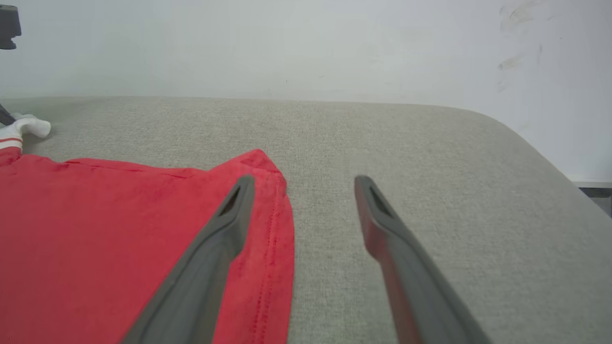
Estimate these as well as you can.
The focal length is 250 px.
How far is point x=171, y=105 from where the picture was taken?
Roughly 0.338 m.
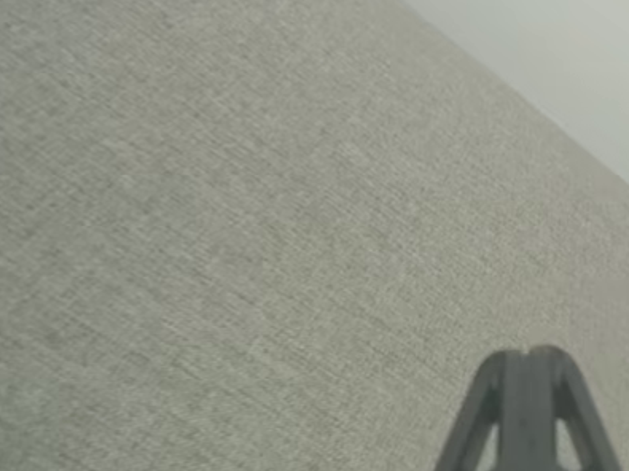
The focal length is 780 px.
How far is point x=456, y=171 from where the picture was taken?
Roughly 0.321 m.
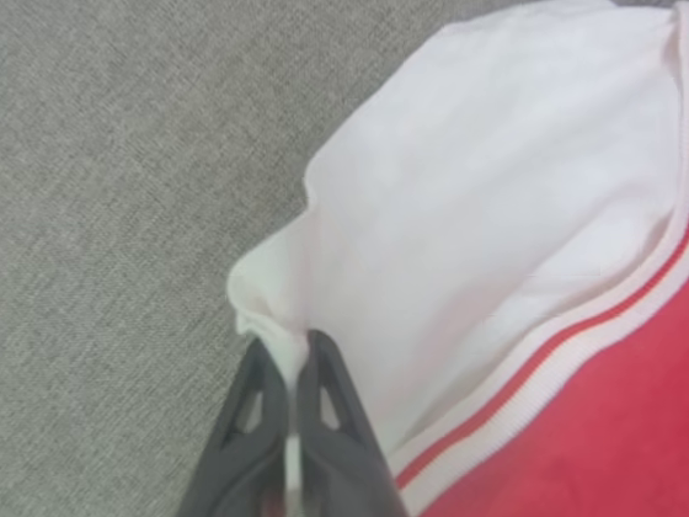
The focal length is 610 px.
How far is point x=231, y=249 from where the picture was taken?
Roughly 0.169 m.
